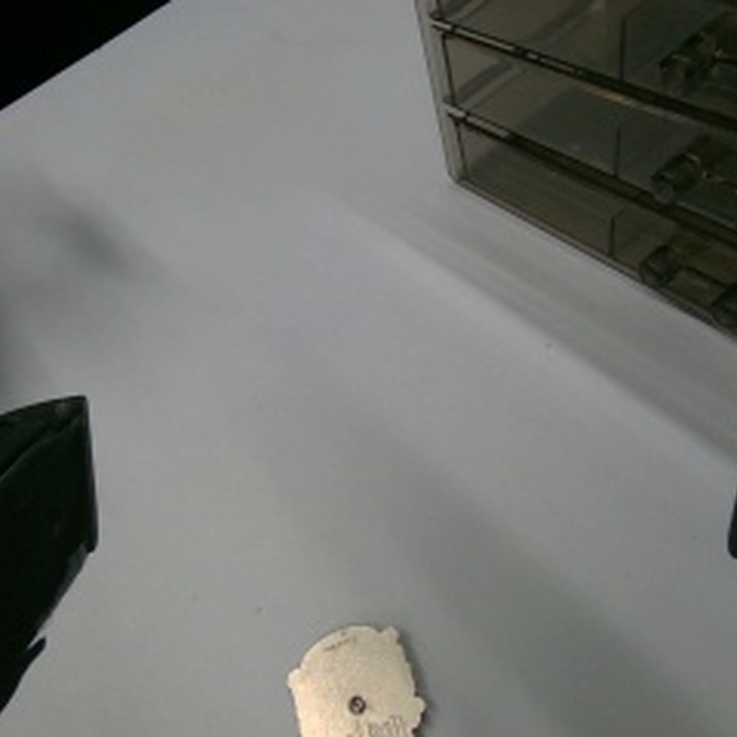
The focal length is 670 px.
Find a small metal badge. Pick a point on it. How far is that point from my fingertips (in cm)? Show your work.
Where the fingertips would meet: pixel (395, 419), depth ≈ 11.2 cm
Small metal badge: pixel (351, 680), depth ≈ 18.2 cm
Forward = object depth - fingertip depth = 18.2 - 11.2 = 7.0 cm
Right of the fingertips ≈ -0.6 cm
Down from the fingertips ≈ 7.6 cm
Distance = √(forward² + right² + down²) = √(7.0² + (-0.6)² + 7.6²) = 10.3 cm
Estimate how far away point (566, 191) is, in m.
0.226
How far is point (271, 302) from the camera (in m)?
0.273
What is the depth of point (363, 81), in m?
0.341
